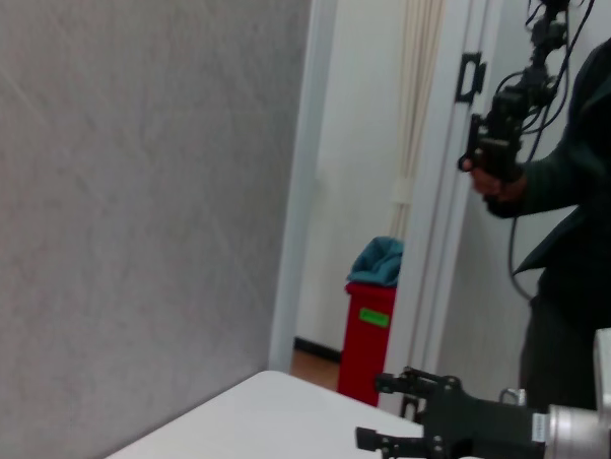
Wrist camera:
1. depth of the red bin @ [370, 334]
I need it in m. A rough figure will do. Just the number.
2.0
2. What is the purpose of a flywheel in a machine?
A flywheel stores rotational energy and helps to keep the speed of a machine steady.
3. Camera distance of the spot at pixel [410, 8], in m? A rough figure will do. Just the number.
2.1
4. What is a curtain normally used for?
A curtain is normally used to block light or provide privacy.
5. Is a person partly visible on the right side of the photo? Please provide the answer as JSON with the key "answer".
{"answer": "yes"}
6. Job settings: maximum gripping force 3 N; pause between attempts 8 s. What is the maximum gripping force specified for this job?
The maximum gripping force is 3 N.
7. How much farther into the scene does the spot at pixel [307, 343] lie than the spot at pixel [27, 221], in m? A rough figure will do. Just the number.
2.0
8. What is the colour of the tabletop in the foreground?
The tabletop is white.
